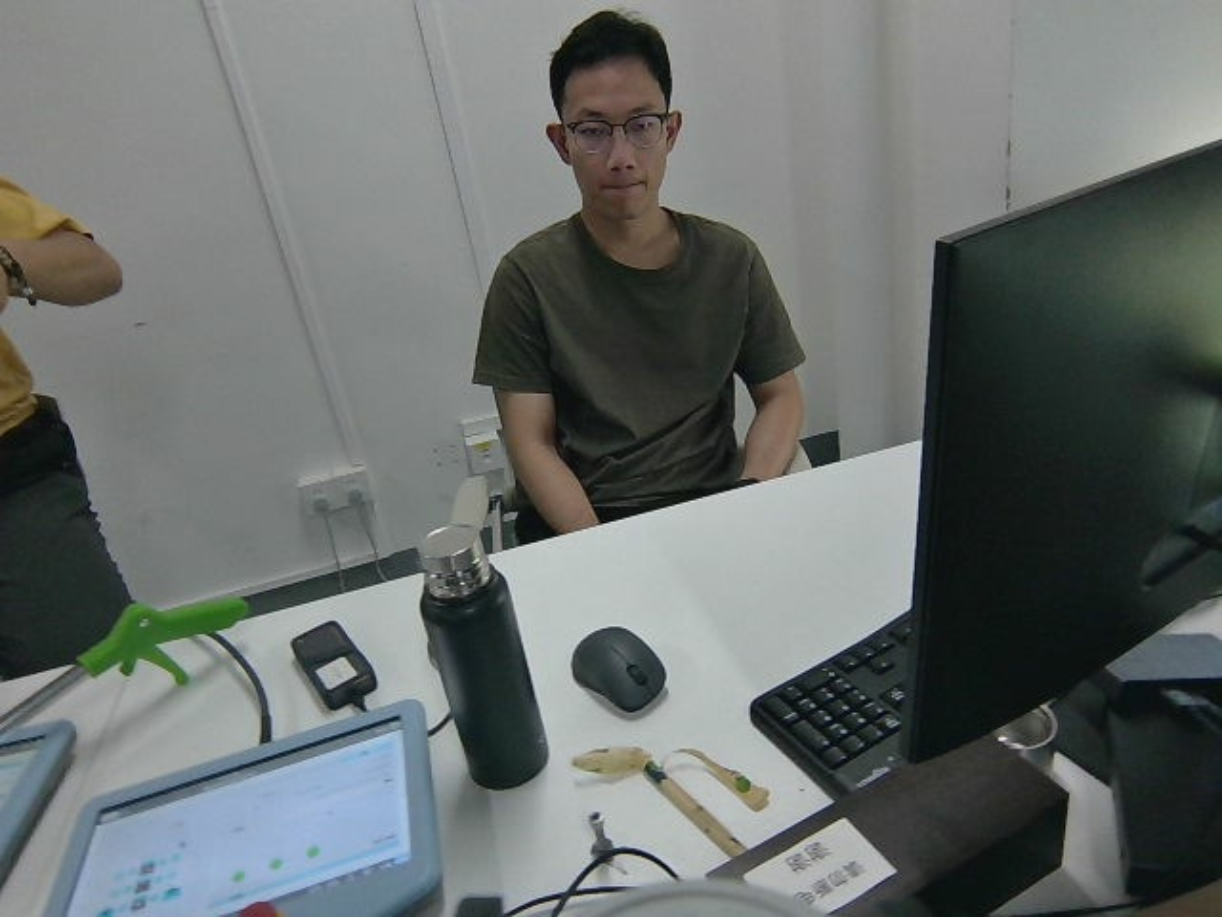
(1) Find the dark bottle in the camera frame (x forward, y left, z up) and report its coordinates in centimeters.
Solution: (66.3, 11.1, -11.1)
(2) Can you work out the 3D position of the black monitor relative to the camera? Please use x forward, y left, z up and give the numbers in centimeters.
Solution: (46.1, -24.0, -0.2)
